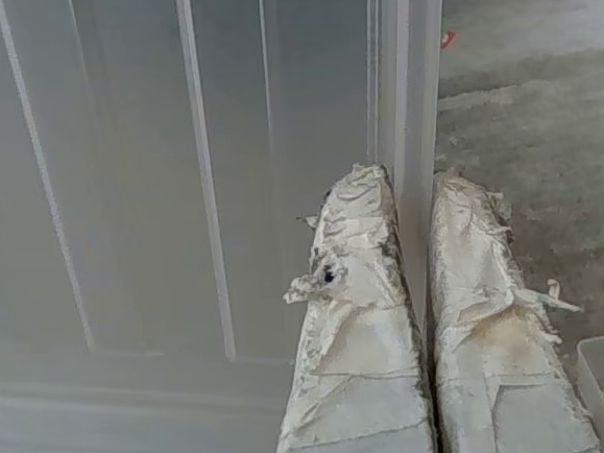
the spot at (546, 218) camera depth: 98.3 cm
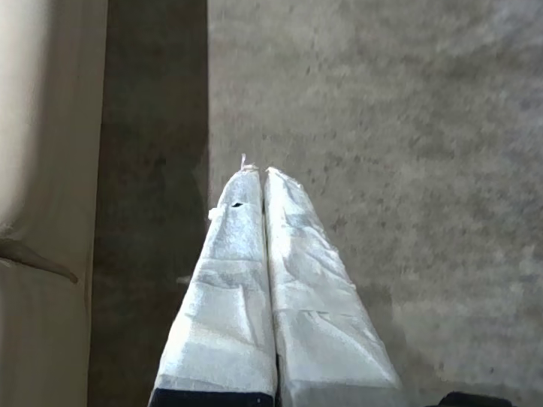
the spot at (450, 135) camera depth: 76.1 cm
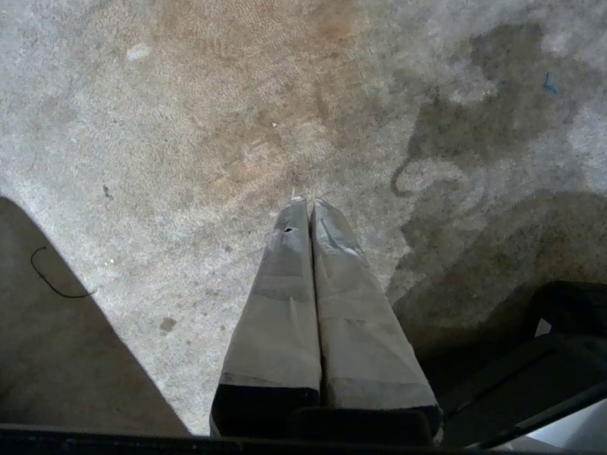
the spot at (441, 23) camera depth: 45.7 cm
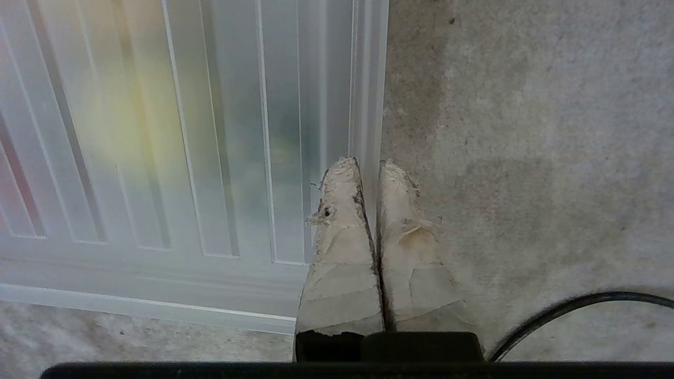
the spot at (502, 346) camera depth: 26.6 cm
